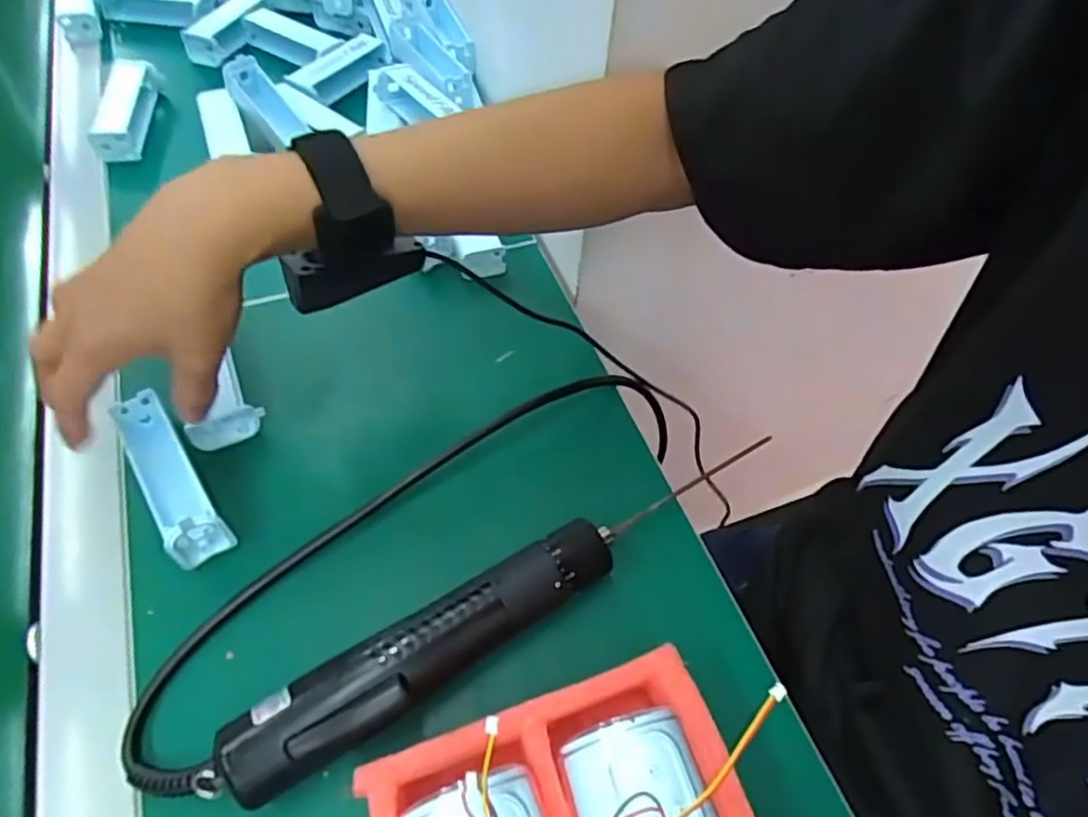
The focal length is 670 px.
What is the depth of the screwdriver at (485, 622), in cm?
33.4
